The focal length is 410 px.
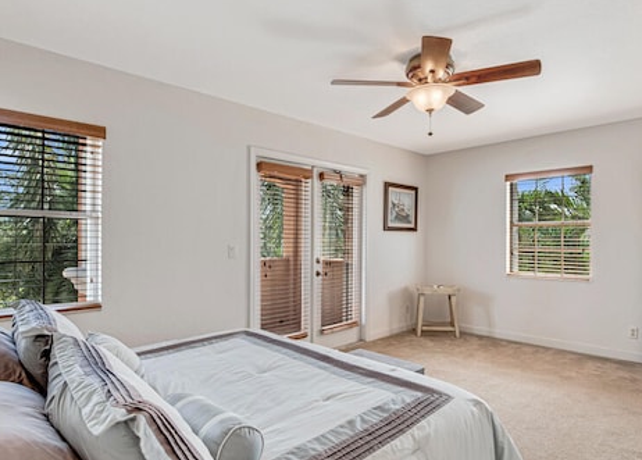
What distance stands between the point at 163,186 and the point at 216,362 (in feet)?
5.38

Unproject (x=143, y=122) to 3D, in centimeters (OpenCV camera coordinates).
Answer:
(-134, -80, 306)

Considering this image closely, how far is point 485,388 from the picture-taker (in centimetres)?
341

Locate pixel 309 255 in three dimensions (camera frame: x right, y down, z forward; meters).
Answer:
(-0.13, 0.27, 4.26)

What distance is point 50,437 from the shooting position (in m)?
0.88

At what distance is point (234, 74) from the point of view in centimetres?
305

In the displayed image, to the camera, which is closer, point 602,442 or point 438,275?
point 602,442

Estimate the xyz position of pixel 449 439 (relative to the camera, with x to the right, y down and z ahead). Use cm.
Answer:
(45, 74, 140)

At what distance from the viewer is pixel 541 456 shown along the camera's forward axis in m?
2.38

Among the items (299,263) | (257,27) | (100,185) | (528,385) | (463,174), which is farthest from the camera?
(463,174)

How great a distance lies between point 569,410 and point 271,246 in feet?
9.07

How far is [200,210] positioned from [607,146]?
13.8 feet

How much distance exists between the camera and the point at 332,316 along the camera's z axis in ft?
15.0

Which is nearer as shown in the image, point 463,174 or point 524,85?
point 524,85

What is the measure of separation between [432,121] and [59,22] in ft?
10.8

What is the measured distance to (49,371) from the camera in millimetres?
1180

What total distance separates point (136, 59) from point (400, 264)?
12.7ft

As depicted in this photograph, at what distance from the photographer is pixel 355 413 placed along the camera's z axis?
4.75 feet

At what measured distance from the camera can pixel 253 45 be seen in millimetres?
2616

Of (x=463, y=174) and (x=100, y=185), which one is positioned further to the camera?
(x=463, y=174)

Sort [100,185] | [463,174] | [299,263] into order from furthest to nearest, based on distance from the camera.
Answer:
1. [463,174]
2. [299,263]
3. [100,185]

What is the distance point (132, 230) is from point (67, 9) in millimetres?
1405

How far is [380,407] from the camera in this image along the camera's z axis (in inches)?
58.8
